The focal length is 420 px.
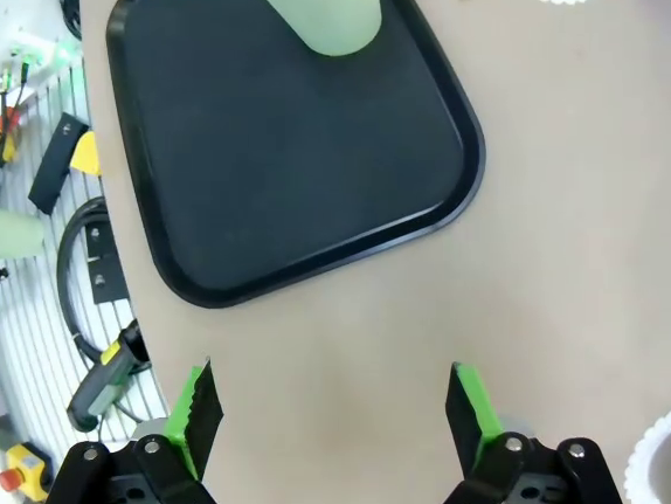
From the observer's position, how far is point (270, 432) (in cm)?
31.0

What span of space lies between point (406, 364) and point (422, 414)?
0.040 m

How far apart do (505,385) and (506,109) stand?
195 mm

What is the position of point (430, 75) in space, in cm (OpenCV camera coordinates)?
(6.8, -12.5, 27.9)

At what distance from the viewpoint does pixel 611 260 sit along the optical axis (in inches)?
10.11

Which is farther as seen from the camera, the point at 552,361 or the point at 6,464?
the point at 6,464

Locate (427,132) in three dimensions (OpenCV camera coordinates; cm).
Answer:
(6.3, -8.2, 28.0)

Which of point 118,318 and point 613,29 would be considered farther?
point 118,318

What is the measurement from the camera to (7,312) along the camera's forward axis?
0.571m

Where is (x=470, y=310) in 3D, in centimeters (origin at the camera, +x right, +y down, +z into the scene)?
(9.3, 4.0, 28.0)

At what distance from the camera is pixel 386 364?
0.957 feet

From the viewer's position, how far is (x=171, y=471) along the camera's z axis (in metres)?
0.079

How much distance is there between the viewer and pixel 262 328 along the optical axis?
1.023 feet

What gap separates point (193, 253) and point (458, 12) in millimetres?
278

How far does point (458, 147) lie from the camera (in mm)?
275

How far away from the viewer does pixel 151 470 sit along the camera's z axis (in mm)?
79

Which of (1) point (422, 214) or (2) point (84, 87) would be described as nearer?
(1) point (422, 214)

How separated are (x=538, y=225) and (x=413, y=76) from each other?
0.136m

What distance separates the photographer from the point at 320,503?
11.87 inches

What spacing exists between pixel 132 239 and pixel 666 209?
429 millimetres

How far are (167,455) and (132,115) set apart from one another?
1.089 feet
